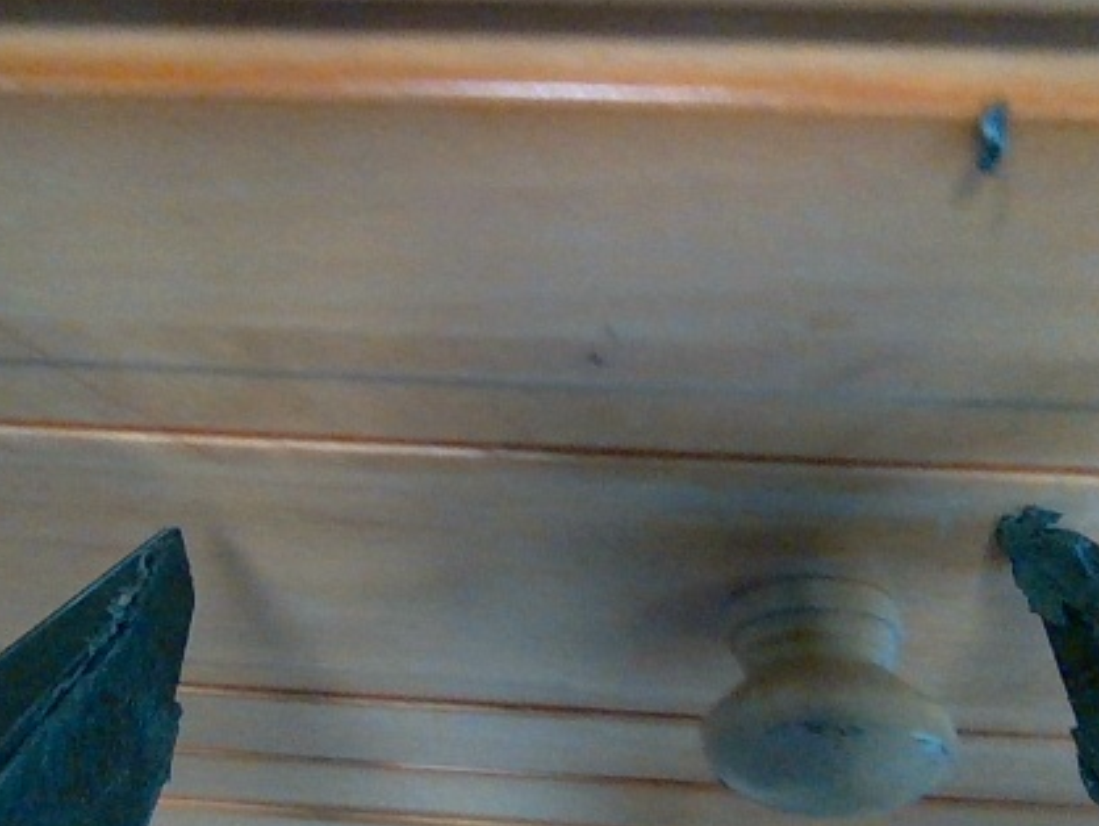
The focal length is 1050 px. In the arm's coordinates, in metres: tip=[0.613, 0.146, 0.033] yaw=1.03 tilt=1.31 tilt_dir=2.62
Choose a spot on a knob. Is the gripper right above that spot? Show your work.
Knob: at (829, 701)
Going straight down, the gripper lands at: (594, 552)
Offset right in the image ≈ 0.021 m
Offset up in the image ≈ -0.010 m
Image right, in the arm's axes = (cos(yaw), sin(yaw)) = (cos(1.03), sin(1.03)) = (0.515, 0.857)
Image up, in the arm's axes = (-sin(yaw), cos(yaw)) = (-0.857, 0.515)
Move = offset right * image right + offset up * image up = 0.021 * (0.515, 0.857) + (-0.010) * (-0.857, 0.515) = (0.019, 0.013) m
Goal = tip + move = (0.613, 0.146) + (0.019, 0.013) = (0.632, 0.159) m
Length of the move = sqrt(0.019^2 + 0.013^2) = 0.023 m
Lined up (within 0.02 m)? 0.023 >= 0.02, so no
